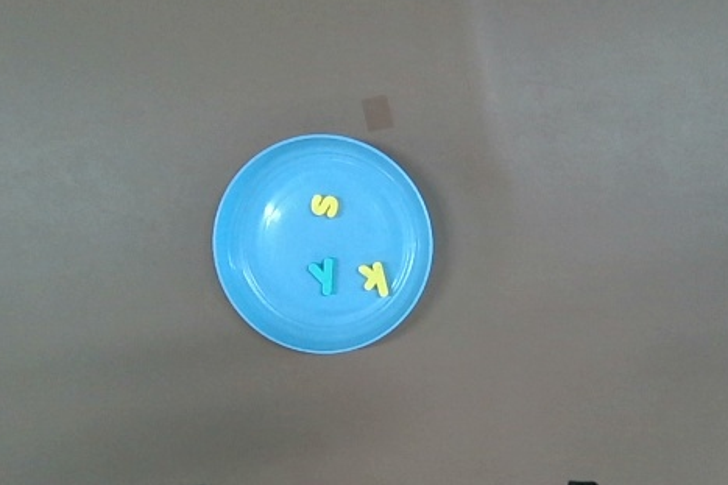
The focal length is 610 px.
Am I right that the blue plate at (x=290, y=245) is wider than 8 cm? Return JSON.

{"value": true}

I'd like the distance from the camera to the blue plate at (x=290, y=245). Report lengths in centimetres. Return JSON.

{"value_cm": 56.3}

